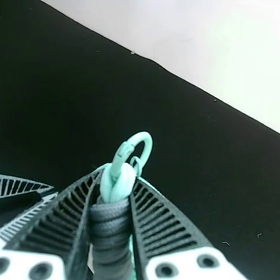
d(point column 153, row 19, point column 174, row 220) (centimeters):
47.0
point column 171, row 223 depth (centimeters):
9.0
nearer the camera, point column 123, row 16 or point column 174, row 220:
point column 174, row 220
